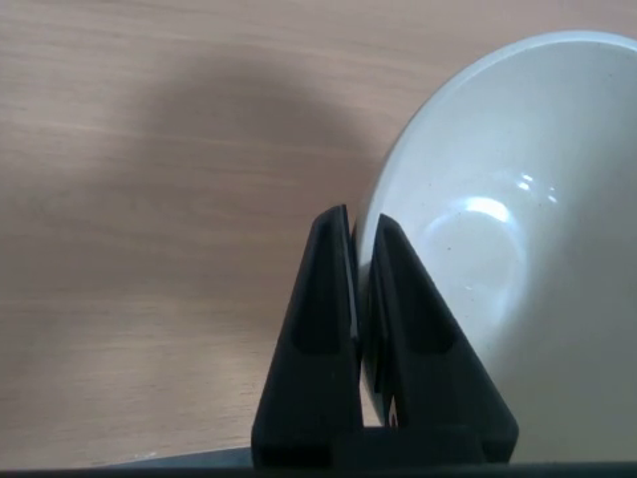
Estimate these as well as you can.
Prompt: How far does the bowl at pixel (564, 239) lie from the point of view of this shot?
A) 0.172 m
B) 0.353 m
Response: A

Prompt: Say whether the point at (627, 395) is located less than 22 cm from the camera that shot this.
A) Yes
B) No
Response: A

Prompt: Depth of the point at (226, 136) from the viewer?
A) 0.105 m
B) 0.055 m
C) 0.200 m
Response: C

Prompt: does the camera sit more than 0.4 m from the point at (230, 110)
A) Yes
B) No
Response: B

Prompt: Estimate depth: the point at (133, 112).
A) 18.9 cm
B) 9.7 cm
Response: A

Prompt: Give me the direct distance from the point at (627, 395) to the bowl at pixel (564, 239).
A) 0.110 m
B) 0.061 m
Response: B

